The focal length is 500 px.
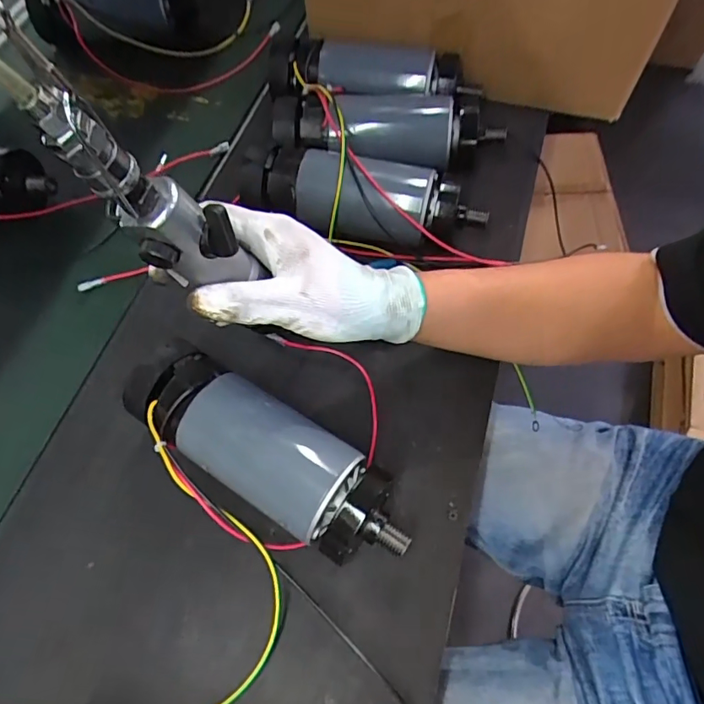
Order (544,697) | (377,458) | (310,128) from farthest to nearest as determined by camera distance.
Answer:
(310,128), (544,697), (377,458)

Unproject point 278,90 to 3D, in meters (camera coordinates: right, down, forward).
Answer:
(-0.091, -0.324, 0.622)

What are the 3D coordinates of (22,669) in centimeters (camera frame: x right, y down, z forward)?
(-23.0, 22.2, 35.0)

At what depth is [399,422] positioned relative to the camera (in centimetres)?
41.7

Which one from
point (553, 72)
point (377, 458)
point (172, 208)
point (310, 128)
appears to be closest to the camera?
point (172, 208)

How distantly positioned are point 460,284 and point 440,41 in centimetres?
36.4

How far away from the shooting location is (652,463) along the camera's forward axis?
519 millimetres

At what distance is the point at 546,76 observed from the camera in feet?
1.934

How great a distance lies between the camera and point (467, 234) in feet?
1.681

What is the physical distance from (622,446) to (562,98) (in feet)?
1.410

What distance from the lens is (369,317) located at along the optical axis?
33.3 cm

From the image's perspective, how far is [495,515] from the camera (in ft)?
1.773

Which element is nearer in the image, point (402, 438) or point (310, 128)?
point (402, 438)

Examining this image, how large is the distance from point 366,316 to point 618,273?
20.9 cm

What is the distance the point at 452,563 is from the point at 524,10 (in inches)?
20.04

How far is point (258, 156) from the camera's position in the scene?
0.487 metres

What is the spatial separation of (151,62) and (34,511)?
0.642 meters

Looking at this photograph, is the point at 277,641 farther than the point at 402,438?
No

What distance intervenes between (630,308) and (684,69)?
1.596 metres

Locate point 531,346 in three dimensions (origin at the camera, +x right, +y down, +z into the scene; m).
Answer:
(0.142, -0.004, 0.396)

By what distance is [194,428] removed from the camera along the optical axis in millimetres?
345

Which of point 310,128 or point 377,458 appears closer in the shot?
point 377,458

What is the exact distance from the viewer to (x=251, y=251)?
321mm
